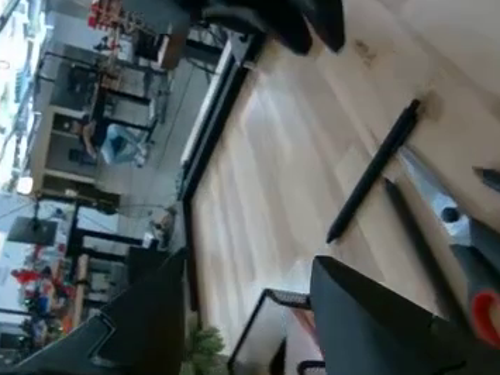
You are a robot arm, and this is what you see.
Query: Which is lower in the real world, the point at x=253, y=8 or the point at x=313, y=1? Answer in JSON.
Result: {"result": "point at x=313, y=1"}
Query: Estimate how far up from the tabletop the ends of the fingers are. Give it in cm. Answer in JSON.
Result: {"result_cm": 18.6}
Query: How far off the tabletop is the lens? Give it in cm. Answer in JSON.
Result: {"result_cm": 23.2}
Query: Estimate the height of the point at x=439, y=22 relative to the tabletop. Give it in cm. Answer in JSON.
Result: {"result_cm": 0.0}
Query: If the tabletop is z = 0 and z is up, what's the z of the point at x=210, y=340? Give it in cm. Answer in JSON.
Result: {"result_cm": 5.5}
